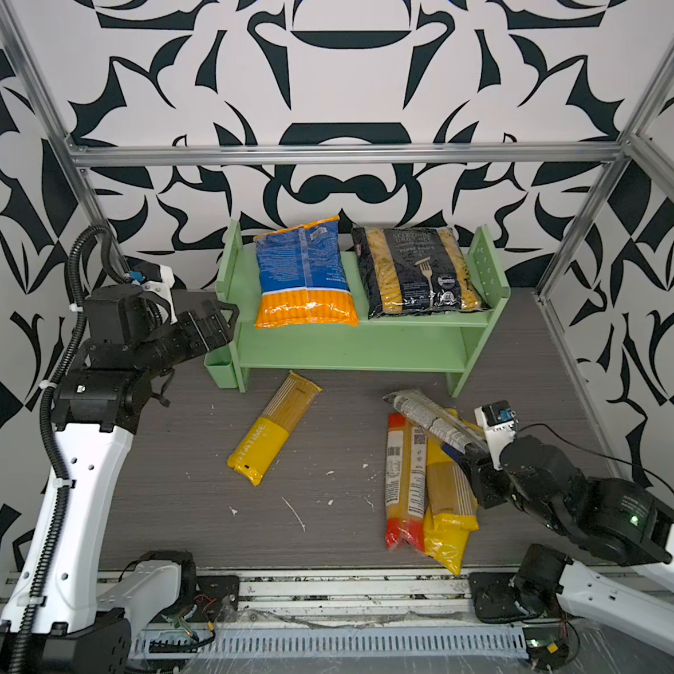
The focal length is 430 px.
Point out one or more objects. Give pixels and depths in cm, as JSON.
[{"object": "black penne pasta bag", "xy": [418, 270], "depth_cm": 80.1}, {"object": "small electronics board", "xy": [547, 648], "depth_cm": 71.0}]
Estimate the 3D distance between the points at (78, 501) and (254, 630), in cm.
47.6
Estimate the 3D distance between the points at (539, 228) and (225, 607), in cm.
111.0
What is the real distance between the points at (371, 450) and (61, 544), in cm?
63.9
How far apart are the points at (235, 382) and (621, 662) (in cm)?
84.4
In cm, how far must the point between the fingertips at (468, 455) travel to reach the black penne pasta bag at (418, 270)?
33.6
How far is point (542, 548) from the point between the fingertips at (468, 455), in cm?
17.5
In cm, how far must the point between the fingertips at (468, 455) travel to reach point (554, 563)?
19.5
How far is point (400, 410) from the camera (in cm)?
84.8
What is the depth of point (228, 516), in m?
0.848
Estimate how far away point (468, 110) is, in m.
0.897
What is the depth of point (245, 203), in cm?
106.6
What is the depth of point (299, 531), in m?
0.833
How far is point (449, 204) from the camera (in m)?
1.083
